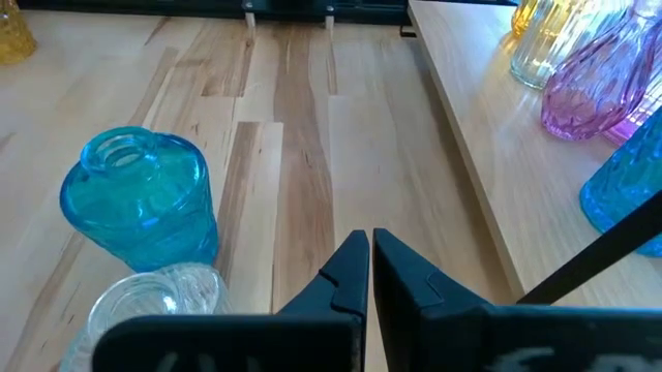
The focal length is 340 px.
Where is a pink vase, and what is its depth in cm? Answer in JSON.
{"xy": [598, 82], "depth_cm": 23.5}
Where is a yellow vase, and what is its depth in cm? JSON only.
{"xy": [17, 40], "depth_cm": 36.3}
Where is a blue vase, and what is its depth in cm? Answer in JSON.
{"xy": [134, 192], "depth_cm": 16.4}
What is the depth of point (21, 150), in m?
0.284
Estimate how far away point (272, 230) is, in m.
0.251
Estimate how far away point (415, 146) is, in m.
0.322
